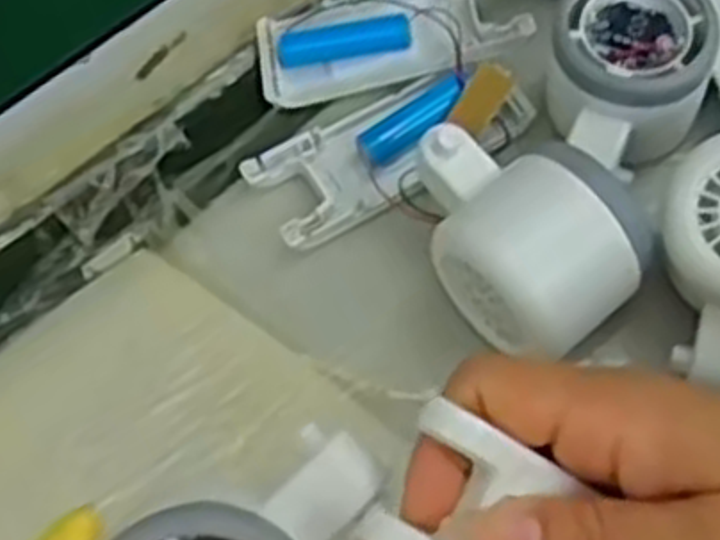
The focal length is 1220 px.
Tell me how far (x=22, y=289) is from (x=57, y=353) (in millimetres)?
37

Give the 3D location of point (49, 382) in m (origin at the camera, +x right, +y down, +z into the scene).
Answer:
(-0.102, 0.036, 0.419)

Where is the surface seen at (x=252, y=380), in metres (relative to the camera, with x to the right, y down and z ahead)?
(-0.035, 0.036, 0.413)

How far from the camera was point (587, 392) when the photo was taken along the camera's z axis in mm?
293

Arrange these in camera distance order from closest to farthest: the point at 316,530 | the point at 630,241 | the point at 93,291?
the point at 316,530 < the point at 630,241 < the point at 93,291

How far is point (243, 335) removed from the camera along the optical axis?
1.382 feet

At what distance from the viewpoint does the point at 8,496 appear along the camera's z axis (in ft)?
1.322

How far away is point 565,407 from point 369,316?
0.485ft

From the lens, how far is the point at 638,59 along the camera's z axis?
0.415 meters

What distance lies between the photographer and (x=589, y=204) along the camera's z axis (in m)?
0.382

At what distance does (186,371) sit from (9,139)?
0.406 ft

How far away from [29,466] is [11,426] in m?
0.015

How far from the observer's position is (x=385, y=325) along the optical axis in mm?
433

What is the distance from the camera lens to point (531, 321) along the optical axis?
1.257 ft

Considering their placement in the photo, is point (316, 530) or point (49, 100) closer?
point (316, 530)

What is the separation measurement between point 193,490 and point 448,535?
12.4cm

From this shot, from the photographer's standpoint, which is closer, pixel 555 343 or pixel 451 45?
pixel 555 343

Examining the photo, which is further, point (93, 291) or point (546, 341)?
point (93, 291)

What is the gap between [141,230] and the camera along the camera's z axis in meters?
0.449

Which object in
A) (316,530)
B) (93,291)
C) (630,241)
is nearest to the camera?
(316,530)

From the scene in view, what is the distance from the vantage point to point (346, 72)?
18.64 inches

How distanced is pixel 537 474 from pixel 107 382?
171 millimetres

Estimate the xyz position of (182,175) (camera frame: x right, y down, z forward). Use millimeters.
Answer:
(-66, -36, 464)
